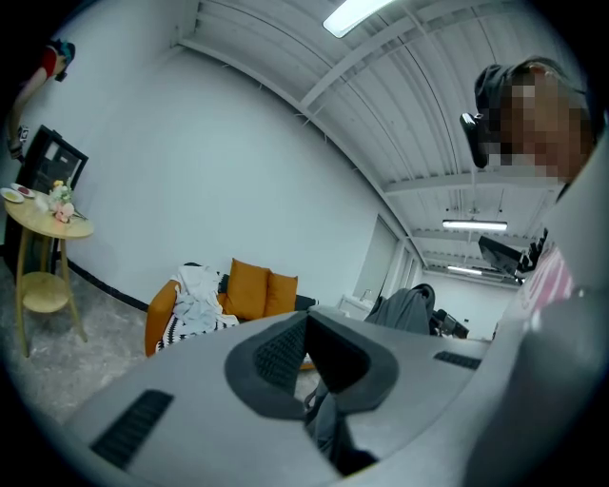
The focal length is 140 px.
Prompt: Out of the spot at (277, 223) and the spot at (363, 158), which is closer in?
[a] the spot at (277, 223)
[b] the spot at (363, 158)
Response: a

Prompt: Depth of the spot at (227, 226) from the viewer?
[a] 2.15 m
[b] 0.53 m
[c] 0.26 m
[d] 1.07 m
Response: d

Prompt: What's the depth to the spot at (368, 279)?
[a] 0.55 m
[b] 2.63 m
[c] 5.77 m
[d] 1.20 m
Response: b

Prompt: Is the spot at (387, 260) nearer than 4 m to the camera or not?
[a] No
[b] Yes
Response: b

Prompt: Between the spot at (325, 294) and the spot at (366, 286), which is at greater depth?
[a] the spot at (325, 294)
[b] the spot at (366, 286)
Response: b

